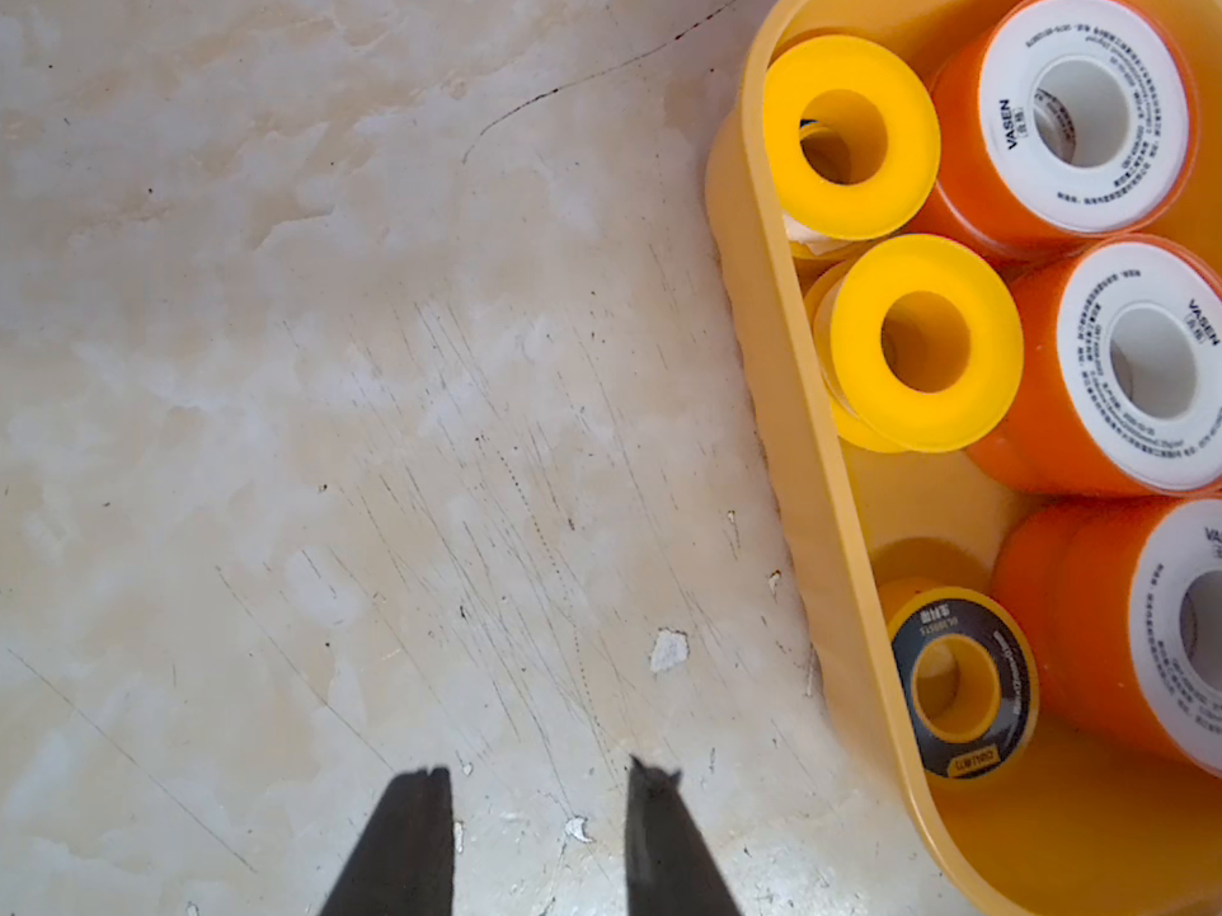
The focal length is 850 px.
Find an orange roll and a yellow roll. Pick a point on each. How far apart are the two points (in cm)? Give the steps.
Orange roll: pixel (1063, 104), depth ≈ 25.7 cm
Yellow roll: pixel (852, 131), depth ≈ 25.6 cm
Gap in the image plane ≈ 6.4 cm
Depth gap = 25.7 - 25.6 = 0.1 cm
Total distance = √(gap in the image plane² + depth gap²) = √(6.4² + 0.1²) = 6.4 cm
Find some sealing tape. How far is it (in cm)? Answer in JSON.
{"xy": [1140, 395], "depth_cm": 25.1}
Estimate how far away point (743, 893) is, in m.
0.25
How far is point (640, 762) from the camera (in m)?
0.25
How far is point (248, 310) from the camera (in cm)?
25.9
